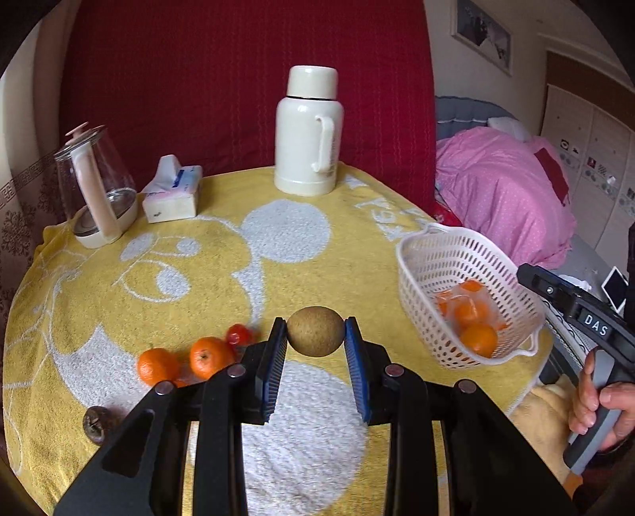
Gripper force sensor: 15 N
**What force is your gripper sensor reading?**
15 N

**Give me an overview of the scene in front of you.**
A table covered with a yellow and white patterned cloth holds several fruits, a white basket with orange fruit in it, a tissue box, a white thermos and a clear pitcher. A round brown fruit sits between the gripper's jaws. Behind the table are a red fabric backdrop and a bed with pink bedding.

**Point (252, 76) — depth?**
0.686 m

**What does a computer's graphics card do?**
It processes and renders the images shown on the screen.

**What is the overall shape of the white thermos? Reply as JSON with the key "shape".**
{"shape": "cylinder"}

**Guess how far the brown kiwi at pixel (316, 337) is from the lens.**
0.108 m

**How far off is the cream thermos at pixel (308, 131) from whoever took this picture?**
0.364 m

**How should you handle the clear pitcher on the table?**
Gently, by its handle, keeping it upright.

